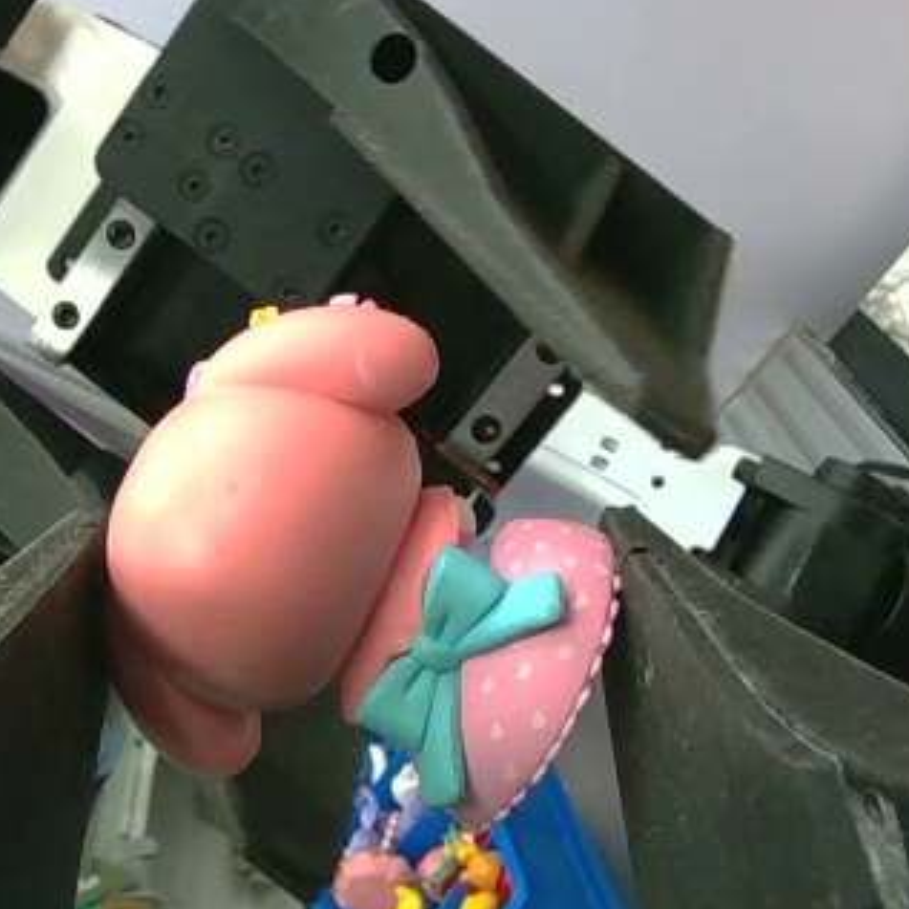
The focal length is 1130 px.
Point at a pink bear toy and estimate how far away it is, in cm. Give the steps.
Pixel: (288, 557)
Edge pixels: (116, 504), (616, 605)
Size in pixels = √((616 - 116)² + (605 - 504)²) = 510 px
Actual size ≈ 5.7 cm
Distance = focal length · actual size / size in pixels = 1130 · 5.7 / 510 = 12.6 cm
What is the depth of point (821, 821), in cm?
7.0
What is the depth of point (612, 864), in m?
0.705
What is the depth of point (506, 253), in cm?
14.9
